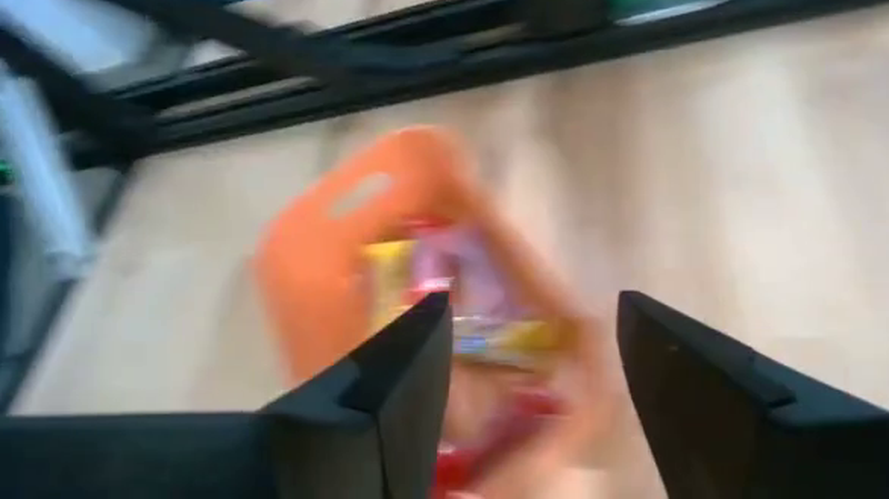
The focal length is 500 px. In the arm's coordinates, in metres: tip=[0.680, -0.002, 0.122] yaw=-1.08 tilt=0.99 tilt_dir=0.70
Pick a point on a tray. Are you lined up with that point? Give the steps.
Tray: pixel (304, 257)
Spot straight below the gripper: (607, 422)
Gap right in the image ≈ -0.126 m
Gap up in the image ≈ 0.073 m
Image right, in the arm's axes = (cos(yaw), sin(yaw)) = (cos(-1.08), sin(-1.08)) = (0.471, -0.882)
Image up, in the arm's axes = (-sin(yaw), cos(yaw)) = (0.882, 0.471)
Move = gap right × image right + gap up × image up = -0.126 × (0.471, -0.882) + 0.073 × (0.882, 0.471) = (0.005, 0.146) m
Target = tip + move = (0.680, -0.002) + (0.005, 0.146) = (0.685, 0.144) m
Length of the move = √(0.005² + 0.146²) = 0.146 m
Lined up (within 0.02 m)? 0.146 ≥ 0.02, so no
